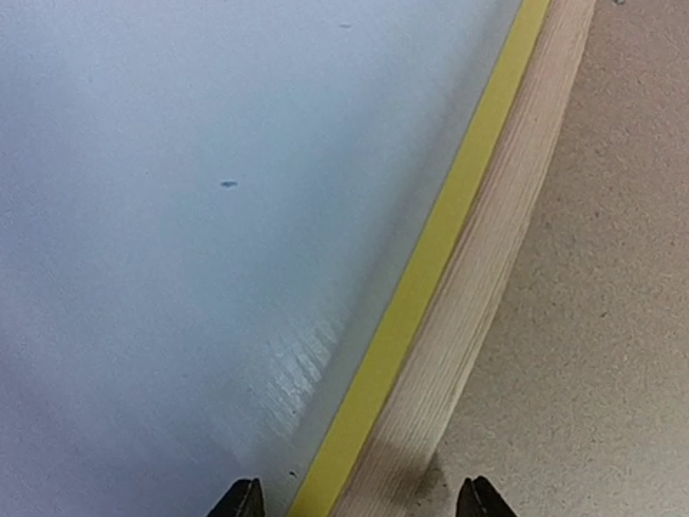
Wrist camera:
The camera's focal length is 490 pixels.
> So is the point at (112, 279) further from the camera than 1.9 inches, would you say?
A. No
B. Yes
B
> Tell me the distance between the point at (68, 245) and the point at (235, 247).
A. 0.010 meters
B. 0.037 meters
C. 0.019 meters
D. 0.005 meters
B
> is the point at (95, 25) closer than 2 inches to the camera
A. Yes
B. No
B
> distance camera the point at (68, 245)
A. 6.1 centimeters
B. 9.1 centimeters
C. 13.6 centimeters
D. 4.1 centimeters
B
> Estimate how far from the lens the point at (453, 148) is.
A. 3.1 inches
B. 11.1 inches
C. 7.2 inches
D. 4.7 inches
D
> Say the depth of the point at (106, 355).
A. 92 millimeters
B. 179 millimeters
A
